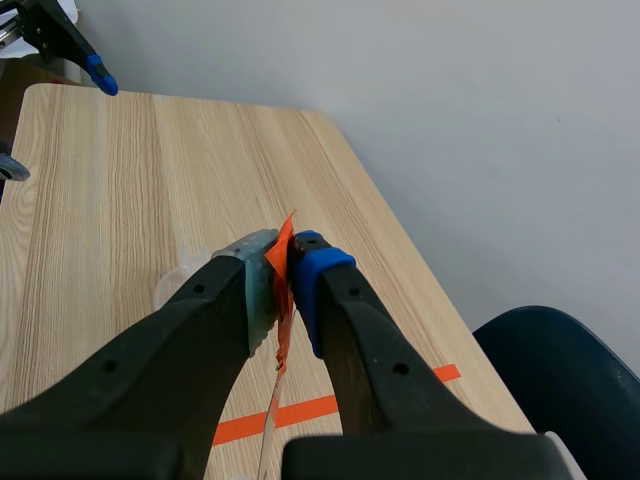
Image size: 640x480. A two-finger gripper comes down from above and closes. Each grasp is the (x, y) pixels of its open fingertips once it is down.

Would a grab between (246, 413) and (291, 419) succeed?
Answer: Yes

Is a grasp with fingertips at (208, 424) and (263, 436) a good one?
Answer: No

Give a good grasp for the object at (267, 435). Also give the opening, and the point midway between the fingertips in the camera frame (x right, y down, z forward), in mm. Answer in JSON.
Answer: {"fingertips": [[254, 414], [283, 419]], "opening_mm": 31, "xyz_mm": [-59, 188, 408]}

